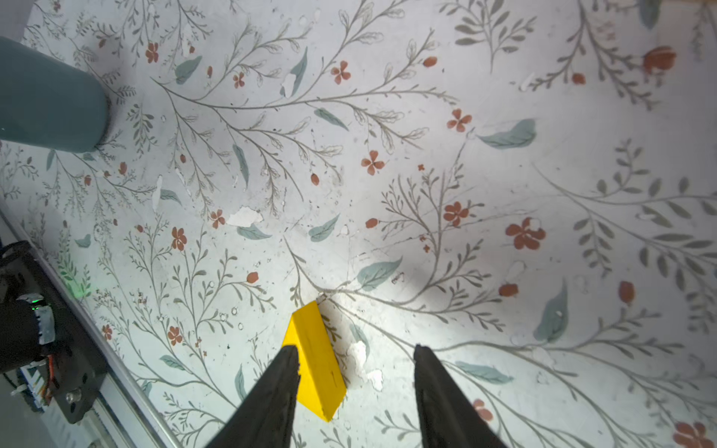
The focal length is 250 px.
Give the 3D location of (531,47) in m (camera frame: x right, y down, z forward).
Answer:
(0.093, -0.086, 0.133)

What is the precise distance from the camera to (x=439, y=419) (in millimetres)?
68

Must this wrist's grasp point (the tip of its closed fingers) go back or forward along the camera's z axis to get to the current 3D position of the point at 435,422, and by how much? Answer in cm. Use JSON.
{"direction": "back", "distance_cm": 2.1}

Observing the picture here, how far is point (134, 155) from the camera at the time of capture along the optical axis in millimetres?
237

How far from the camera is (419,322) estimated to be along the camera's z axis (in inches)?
5.89

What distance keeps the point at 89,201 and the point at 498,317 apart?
1.242 feet

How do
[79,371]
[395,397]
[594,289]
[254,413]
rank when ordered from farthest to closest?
[79,371] → [395,397] → [594,289] → [254,413]

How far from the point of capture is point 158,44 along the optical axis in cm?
22.8

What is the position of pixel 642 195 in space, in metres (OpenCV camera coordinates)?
(0.135, -0.010, 0.118)

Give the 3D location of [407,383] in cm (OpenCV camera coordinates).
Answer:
(3.1, 9.3, 15.1)

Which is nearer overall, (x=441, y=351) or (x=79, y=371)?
(x=441, y=351)

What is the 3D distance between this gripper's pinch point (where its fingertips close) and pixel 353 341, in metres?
0.073

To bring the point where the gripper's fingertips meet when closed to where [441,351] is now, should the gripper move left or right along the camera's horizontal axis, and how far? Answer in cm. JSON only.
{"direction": "right", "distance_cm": 5.1}

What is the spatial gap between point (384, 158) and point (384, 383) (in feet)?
0.432

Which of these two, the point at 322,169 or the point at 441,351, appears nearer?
the point at 441,351

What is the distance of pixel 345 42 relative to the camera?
168 mm

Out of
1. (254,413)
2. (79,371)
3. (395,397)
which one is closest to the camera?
(254,413)

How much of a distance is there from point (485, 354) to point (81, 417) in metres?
0.376

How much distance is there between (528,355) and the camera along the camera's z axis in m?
0.131

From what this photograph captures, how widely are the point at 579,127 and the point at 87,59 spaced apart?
437mm

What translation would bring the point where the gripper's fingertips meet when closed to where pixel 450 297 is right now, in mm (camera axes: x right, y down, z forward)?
(55, -8, 50)

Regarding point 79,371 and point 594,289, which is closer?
point 594,289

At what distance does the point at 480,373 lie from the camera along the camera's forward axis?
0.455 ft

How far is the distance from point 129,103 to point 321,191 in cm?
22.4

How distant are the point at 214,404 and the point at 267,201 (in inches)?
6.24

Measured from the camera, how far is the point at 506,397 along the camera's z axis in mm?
134

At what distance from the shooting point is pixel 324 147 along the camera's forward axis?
17.2 centimetres
